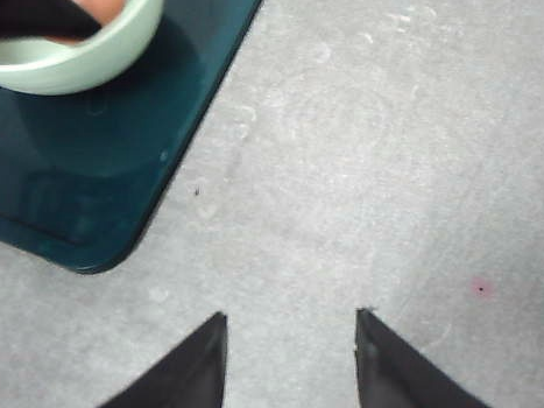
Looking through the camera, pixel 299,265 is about 27.4 centimeters away.
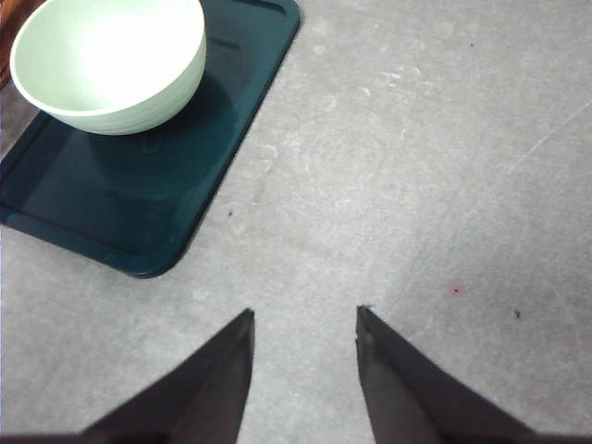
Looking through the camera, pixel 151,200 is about 29.8 centimeters away.
